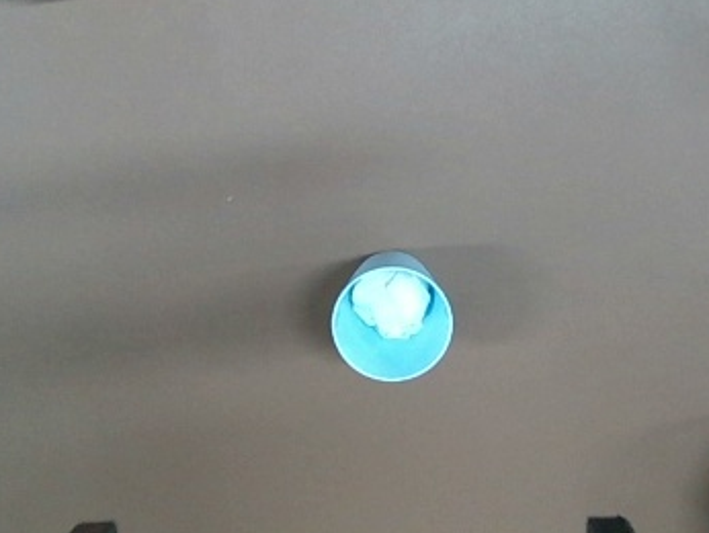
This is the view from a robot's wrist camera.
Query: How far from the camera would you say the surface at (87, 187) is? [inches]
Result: 22.5
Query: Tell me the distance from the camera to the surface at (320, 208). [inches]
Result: 22.3
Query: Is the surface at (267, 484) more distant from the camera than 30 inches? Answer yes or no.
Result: no
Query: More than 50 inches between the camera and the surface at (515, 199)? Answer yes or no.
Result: no
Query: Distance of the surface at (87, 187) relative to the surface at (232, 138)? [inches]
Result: 4.3
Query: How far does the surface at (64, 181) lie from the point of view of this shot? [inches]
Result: 22.4
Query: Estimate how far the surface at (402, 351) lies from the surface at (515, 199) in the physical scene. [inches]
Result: 5.3
